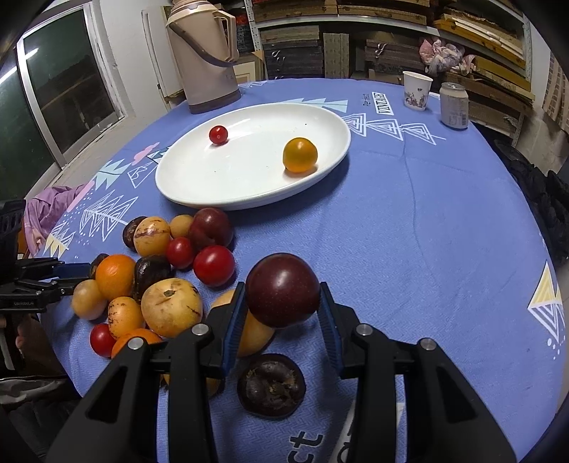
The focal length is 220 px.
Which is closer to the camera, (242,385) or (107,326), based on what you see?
(242,385)

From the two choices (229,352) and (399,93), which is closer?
(229,352)

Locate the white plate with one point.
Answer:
(331, 157)

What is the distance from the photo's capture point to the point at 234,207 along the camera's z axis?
0.193 meters

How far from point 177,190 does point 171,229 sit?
0.244 feet

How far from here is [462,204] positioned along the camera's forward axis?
0.605 ft

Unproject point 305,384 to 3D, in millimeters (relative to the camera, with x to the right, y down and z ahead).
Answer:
(14, 87, 105)

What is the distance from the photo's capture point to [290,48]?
1.037 metres

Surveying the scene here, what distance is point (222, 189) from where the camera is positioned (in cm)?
24.2

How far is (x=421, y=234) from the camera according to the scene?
172 mm

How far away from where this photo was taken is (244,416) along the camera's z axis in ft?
0.339

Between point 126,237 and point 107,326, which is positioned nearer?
point 107,326

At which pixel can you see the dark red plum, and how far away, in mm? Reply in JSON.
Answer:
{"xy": [283, 289], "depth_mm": 100}

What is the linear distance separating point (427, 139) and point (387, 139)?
0.082 m

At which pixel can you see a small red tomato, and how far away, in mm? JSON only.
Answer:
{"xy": [218, 134], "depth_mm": 301}

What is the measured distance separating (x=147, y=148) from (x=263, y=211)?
1.324 feet

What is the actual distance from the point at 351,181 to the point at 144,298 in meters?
0.227

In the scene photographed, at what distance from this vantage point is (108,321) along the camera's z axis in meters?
0.121

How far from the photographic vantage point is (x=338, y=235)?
18.6 centimetres

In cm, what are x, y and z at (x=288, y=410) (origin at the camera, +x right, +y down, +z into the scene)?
(0.4, 10.0, 9.4)
